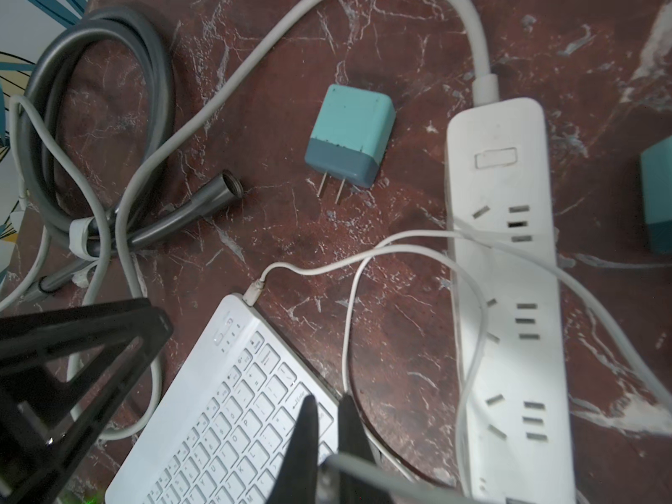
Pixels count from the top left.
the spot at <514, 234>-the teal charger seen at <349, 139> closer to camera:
The spot at <514, 234>.
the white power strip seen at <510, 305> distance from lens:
13 cm.
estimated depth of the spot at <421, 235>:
17 cm.
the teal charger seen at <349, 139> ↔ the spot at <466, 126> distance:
6 cm.
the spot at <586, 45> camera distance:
14 cm.
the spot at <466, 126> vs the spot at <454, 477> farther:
The spot at <454, 477>.
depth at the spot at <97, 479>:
28 cm.
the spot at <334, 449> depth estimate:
18 cm.
